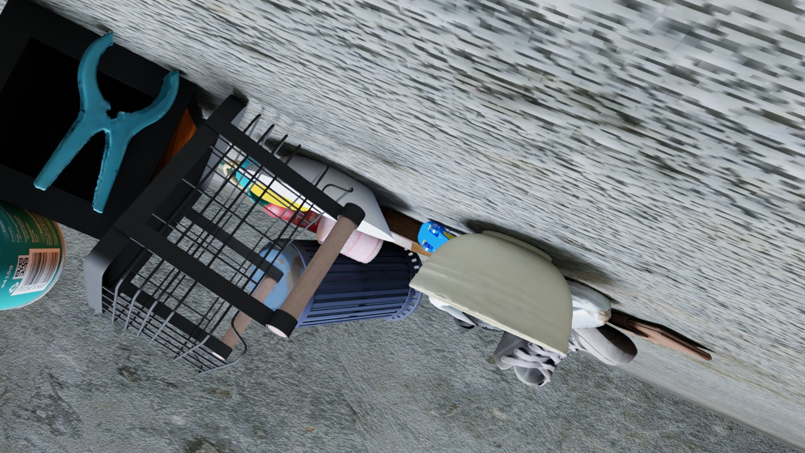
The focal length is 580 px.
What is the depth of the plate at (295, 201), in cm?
60.1
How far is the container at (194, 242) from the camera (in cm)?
48.6
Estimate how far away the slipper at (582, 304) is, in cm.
69.5
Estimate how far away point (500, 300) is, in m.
0.481
